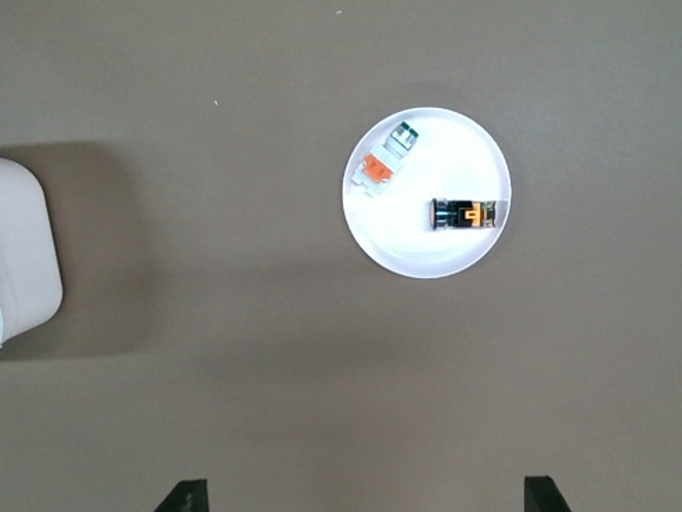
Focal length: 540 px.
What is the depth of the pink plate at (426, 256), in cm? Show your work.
Actual size ≈ 18.5 cm
Edges: (426, 108), (426, 278)
Size in the image = 278 − 108 = 170 px
Depth = focal length × actual size / size in the image = 540 × 18.5 / 170 = 58.8 cm
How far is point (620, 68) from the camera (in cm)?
56.5
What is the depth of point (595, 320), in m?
0.619
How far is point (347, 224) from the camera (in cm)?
61.6
